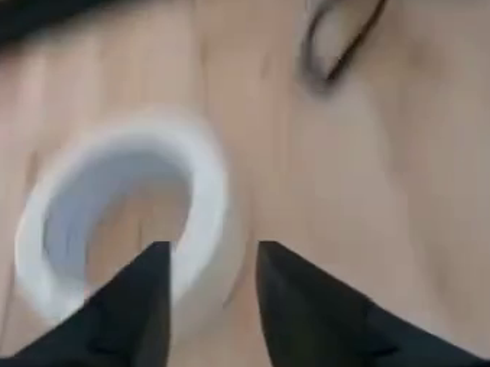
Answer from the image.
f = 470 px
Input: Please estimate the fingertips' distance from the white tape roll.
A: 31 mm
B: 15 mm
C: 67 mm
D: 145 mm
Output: D
